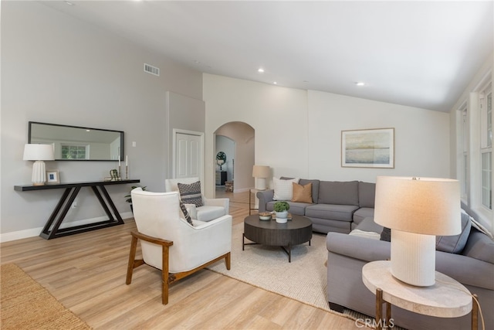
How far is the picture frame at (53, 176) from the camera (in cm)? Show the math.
Edges: (53, 170), (53, 184)
Actual size: about 22.8 cm
Size in the image = 184 - 170 = 14 px
Focal length: about 250 px
Distance = focal length * actual size / size in the image = 250 * 22.8 / 14 = 407.1 cm
